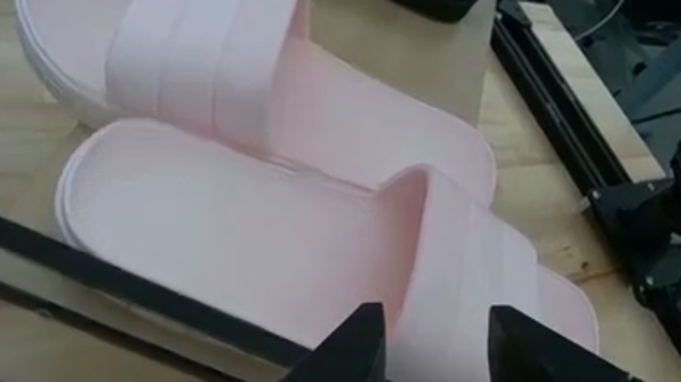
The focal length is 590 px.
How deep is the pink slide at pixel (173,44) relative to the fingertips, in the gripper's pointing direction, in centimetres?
Looks like 15.9 cm.
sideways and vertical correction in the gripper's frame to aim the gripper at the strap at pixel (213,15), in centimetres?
Aligning the claw with the strap at pixel (213,15) in the gripper's frame takes 8.4 cm to the left and 6.0 cm up.
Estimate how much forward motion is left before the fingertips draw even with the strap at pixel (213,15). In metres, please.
0.170 m more.
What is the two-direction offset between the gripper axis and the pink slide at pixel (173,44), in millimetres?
You'd move 98 mm to the left and 48 mm up.
